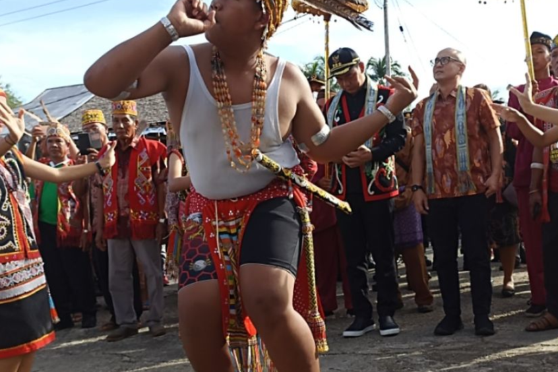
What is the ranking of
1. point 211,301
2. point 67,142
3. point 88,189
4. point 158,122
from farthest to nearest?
point 158,122 > point 88,189 > point 67,142 > point 211,301

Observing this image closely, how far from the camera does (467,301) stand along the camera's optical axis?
608cm

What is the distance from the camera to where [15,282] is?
3696mm

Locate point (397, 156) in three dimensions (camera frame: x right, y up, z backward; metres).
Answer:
(1.24, 0.31, -6.81)

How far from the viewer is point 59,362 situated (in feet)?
17.1

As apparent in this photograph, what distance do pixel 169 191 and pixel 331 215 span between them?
1526 millimetres

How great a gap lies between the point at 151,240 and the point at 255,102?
338 centimetres

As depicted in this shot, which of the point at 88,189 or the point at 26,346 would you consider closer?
the point at 26,346

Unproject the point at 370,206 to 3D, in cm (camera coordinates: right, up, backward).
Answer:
(71, -16, -514)

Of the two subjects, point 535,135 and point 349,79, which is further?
point 349,79

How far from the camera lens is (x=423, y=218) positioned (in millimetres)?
8501

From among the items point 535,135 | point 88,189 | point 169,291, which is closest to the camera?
point 535,135

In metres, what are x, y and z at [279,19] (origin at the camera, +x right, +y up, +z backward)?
(0.00, 0.73, -2.89)

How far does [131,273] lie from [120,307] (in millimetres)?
305

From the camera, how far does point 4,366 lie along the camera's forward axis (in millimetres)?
3639

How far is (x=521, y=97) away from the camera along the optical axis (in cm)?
298

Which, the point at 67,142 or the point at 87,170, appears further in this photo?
the point at 67,142

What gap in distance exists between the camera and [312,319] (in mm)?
3036

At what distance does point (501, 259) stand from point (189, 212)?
4.59 meters

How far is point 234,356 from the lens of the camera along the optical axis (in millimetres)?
2948

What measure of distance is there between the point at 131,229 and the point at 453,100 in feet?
9.70

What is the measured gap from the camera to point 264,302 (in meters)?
2.68

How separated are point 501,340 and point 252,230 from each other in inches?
101
